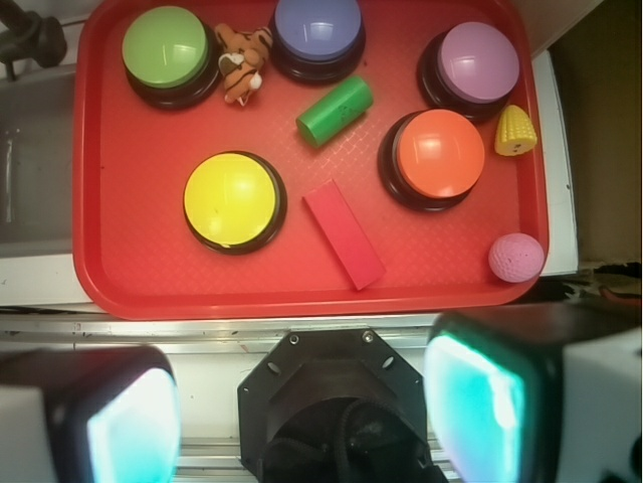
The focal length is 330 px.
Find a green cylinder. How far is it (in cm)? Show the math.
Pixel: (334, 111)
Endpoints: (304, 136), (368, 86)
Span in the image = sqrt((368 - 304)**2 + (136 - 86)**2) = 81 px
True span ~ 6.7 cm
Distance = focal length * true span / span in the image = 330 * 6.7 / 81 = 27.3 cm
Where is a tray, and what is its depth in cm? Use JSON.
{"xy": [111, 273], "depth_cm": 28.6}
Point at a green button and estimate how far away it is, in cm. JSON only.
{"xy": [166, 48], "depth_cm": 26.1}
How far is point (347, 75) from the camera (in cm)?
29.3
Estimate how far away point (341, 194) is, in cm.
27.9
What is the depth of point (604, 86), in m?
0.26
